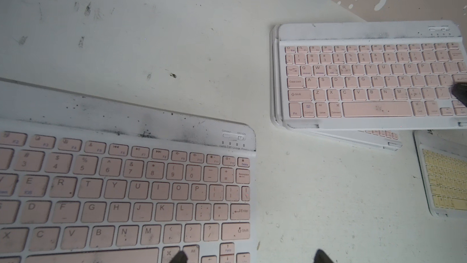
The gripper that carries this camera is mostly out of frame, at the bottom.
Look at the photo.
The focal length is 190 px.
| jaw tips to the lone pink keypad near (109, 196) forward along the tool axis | 58 millimetres |
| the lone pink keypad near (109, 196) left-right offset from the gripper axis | left: 110 millimetres |
